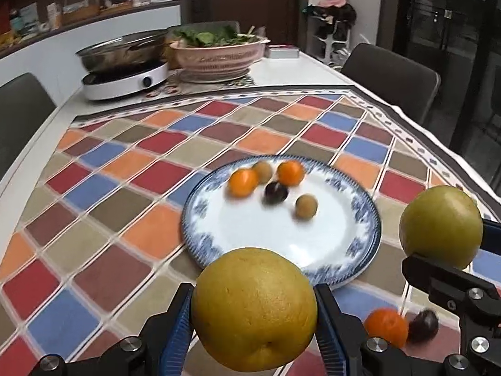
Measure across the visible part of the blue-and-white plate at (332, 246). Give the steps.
True span: about 21.7 cm
Edge pixels: (186, 201), (381, 231)
Apparent span = sqrt((381 - 186)^2 + (231 - 201)^2) = 197 px
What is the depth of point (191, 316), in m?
0.097
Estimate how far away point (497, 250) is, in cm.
11.5
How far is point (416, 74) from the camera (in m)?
0.591
